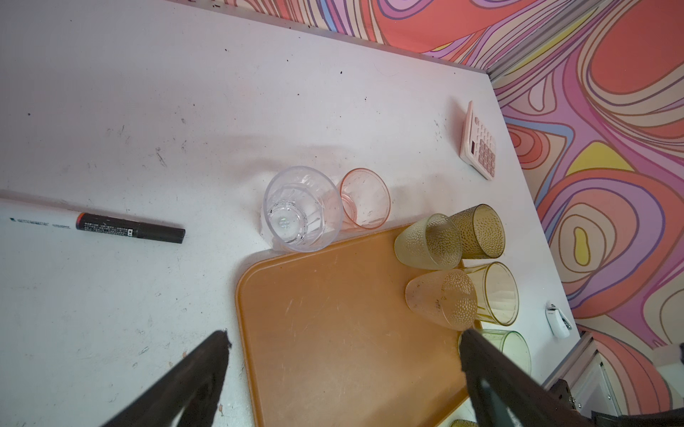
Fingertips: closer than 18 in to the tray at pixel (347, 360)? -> yes
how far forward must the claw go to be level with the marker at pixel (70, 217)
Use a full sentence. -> The approach-axis offset between the TCP and the marker at pixel (70, 217) is 0.130 m.
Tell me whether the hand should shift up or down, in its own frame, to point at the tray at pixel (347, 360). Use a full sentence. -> In the gripper's own frame, the vertical direction toward the tray at pixel (347, 360) is down.
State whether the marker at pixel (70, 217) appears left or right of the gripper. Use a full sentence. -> The side of the gripper that the marker at pixel (70, 217) is on is the left.
